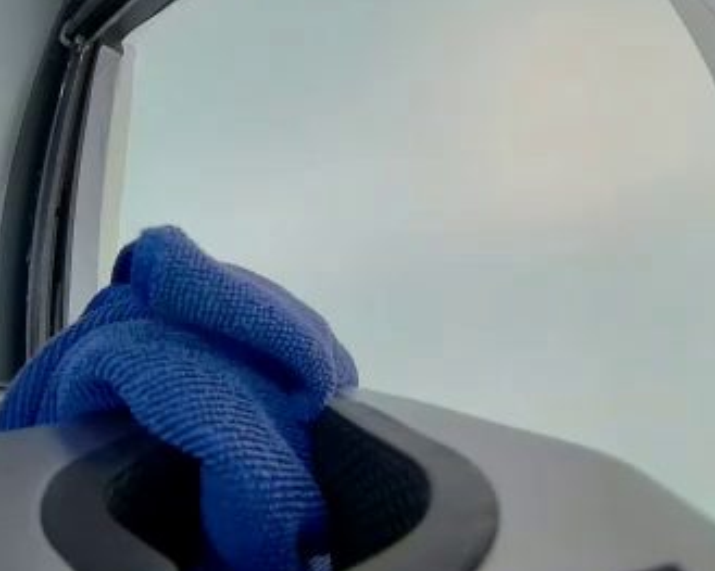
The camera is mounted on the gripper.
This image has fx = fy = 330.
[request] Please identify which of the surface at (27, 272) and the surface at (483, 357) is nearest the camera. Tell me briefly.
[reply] The surface at (483, 357), it seems.
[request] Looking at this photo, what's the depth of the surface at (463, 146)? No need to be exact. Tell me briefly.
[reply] That's 239 millimeters.
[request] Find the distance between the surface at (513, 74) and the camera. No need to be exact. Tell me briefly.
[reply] Close to 223 millimeters.
